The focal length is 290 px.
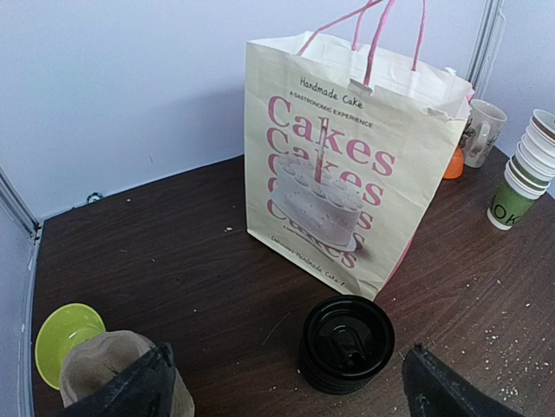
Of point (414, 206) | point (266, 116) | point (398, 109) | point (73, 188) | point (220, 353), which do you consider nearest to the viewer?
point (398, 109)

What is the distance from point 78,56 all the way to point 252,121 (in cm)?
32.7

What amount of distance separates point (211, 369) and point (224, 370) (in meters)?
0.02

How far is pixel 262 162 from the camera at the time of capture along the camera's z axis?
0.33m

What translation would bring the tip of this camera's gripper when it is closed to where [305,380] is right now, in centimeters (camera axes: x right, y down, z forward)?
(2.2, 13.6, 20.5)

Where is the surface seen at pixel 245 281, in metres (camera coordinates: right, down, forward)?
(-0.054, 0.087, 0.388)

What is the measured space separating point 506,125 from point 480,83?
146 millimetres

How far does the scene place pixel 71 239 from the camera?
0.42m

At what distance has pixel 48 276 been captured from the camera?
37.1 centimetres

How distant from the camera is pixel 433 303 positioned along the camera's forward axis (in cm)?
36.2

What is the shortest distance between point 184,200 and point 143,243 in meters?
0.11

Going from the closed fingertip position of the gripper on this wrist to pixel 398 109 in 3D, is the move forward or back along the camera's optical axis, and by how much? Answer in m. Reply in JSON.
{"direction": "forward", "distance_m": 0.092}

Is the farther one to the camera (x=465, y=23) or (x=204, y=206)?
(x=465, y=23)

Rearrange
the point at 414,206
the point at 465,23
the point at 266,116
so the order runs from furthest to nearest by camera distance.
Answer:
the point at 465,23 > the point at 266,116 > the point at 414,206

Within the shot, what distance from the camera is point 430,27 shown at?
535 mm

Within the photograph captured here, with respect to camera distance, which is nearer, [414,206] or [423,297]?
[414,206]

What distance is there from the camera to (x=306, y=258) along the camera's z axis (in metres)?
0.39

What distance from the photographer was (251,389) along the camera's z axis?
0.29 m

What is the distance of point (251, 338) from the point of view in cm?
33.3

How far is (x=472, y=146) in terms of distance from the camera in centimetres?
53.7

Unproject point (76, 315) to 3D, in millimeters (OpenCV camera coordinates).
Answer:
(-265, 125, 290)

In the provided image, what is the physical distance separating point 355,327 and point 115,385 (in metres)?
0.25

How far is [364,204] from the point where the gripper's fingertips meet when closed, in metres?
0.19

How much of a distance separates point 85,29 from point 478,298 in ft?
2.37

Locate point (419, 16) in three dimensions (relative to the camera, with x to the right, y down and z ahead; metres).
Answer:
(0.302, -0.453, 0.505)

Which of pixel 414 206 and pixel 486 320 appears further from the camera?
pixel 486 320

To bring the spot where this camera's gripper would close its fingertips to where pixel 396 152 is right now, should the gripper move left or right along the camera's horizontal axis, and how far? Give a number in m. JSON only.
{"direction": "right", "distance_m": 0.085}
